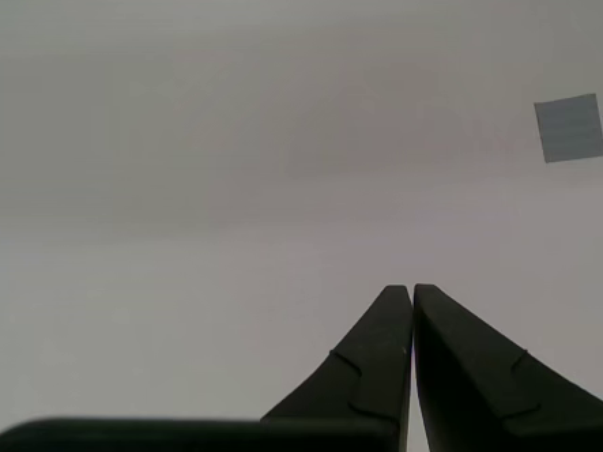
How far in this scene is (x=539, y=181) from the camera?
7.39 inches

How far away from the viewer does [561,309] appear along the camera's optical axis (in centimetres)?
18.4

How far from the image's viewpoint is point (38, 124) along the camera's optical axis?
213 mm

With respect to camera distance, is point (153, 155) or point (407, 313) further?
point (153, 155)

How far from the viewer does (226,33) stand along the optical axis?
20.6cm

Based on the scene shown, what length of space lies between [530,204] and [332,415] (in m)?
0.156

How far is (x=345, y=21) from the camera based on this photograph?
0.659 feet

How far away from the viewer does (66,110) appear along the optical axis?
0.212 meters

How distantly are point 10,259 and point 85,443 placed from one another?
19.8 centimetres

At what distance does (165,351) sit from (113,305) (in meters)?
0.026

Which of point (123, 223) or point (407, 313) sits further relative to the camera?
point (123, 223)

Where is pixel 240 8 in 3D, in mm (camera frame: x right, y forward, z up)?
(-23, 206, 83)

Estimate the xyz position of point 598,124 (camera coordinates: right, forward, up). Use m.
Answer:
(0.110, 0.186, 0.038)

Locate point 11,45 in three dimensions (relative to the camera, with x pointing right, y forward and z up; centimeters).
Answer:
(-11.1, 21.6, 7.0)

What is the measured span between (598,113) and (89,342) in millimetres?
206

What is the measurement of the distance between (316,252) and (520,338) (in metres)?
0.080

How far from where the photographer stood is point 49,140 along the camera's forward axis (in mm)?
212

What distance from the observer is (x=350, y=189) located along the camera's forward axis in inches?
7.75

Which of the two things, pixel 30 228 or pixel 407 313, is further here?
pixel 30 228

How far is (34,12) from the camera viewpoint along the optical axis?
0.216m

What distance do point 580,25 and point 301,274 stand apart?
0.140 meters
